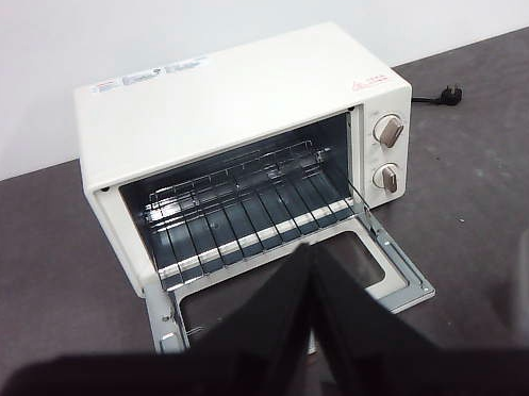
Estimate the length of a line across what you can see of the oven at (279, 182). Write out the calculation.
True span ≈ 36.1 cm
Endpoints: (95, 215), (406, 160)
Apparent span = √((406 - 95)² + (215 - 160)²) = 316 px
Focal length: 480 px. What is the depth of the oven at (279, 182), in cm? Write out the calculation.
Distance from the camera = focal length · true span / apparent span = 480 · 36.1 / 316 = 54.8 cm
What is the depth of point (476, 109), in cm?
84.2
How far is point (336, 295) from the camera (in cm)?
9.8
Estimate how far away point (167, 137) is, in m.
0.50
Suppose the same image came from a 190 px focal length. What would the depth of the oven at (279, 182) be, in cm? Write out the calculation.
Distance from the camera = focal length · true span / apparent span = 190 · 36.1 / 316 = 21.7 cm
